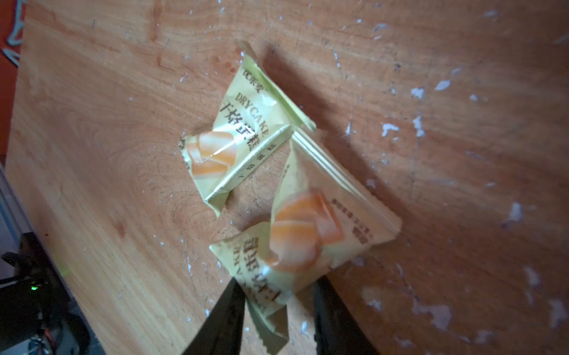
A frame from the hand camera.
The spot at pixel (x=451, y=84) is at a depth of 8 cm.
The spot at pixel (x=404, y=154) is at a depth of 8 cm.
The spot at pixel (x=79, y=325) is at a depth of 22 cm.
The spot at pixel (x=313, y=249) is at a depth of 7 cm.
